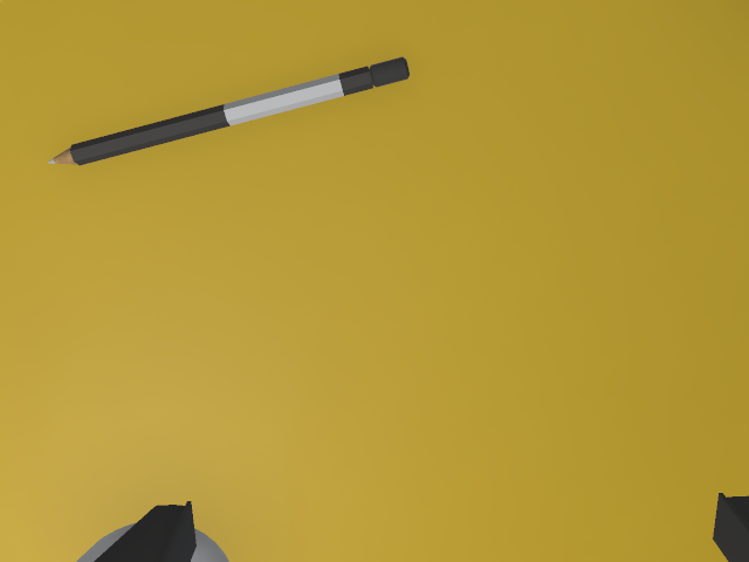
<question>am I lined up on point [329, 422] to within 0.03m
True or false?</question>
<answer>False.</answer>
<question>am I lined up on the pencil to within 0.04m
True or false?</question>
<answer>False.</answer>
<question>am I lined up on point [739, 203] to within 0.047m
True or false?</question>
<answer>False.</answer>
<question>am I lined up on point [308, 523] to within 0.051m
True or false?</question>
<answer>False.</answer>
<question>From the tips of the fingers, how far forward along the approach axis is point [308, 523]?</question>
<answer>0.140m.</answer>
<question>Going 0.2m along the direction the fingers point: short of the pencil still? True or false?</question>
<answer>False.</answer>
